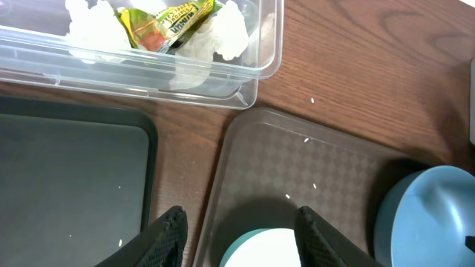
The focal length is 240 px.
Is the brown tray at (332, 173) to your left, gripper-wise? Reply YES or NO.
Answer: NO
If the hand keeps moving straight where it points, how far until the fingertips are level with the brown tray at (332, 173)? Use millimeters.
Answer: ~187 millimeters
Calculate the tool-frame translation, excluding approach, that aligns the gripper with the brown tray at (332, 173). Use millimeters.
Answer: right 120 millimeters and down 110 millimeters
